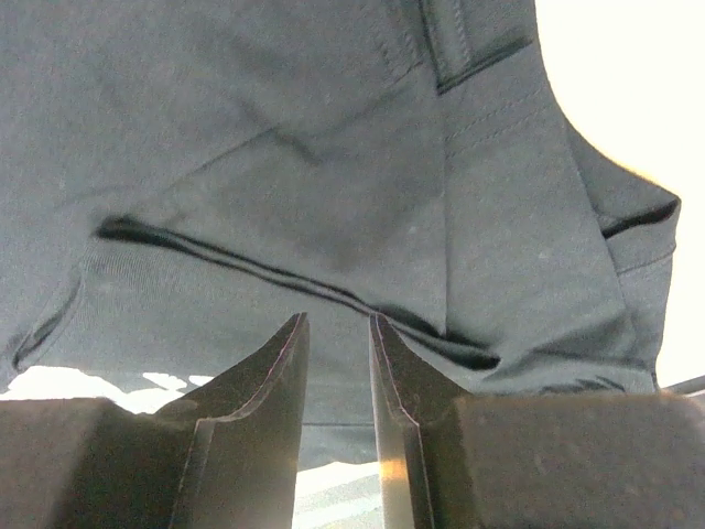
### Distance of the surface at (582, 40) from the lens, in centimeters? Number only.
13.5

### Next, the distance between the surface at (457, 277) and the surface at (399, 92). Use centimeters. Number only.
9.0

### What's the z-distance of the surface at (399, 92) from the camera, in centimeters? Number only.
14.2

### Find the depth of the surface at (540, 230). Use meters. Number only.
0.180

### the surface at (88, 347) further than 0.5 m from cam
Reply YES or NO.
NO

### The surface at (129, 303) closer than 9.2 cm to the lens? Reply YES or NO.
NO

